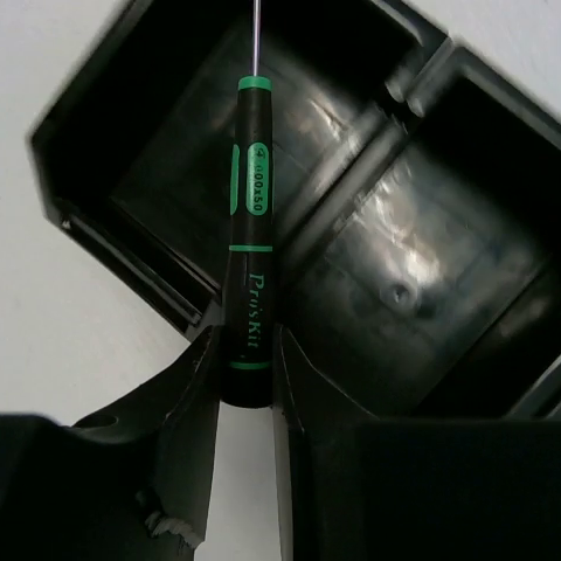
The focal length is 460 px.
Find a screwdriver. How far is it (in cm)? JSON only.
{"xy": [250, 269], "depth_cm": 13.4}
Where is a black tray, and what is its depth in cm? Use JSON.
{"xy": [452, 233], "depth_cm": 25.3}
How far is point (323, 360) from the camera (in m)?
0.269
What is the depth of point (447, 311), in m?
0.256
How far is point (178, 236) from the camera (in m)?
0.276
